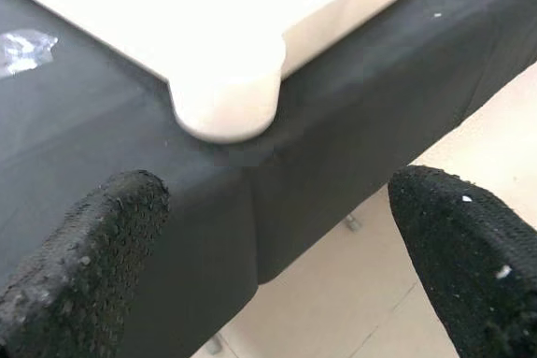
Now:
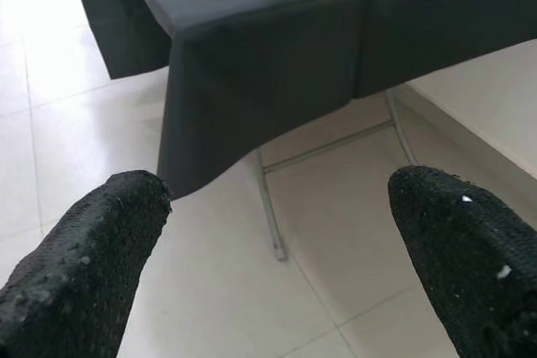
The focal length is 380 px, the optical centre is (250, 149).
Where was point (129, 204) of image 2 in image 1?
on the gripper
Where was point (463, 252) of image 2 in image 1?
on the gripper
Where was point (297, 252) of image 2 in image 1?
[229, 336]
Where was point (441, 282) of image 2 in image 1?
on the gripper
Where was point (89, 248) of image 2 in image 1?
on the gripper
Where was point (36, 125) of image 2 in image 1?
out of view
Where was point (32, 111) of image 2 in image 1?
out of view
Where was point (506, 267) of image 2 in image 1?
on the gripper
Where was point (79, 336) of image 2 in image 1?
on the gripper
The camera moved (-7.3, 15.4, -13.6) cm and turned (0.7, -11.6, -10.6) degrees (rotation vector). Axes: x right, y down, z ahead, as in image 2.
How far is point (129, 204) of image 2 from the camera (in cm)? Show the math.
Same point in image 1: it moves with the camera, so can't triangulate
Depth ≈ 8.1 cm
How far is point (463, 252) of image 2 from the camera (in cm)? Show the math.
Same point in image 1: it moves with the camera, so can't triangulate
Depth ≈ 7.1 cm
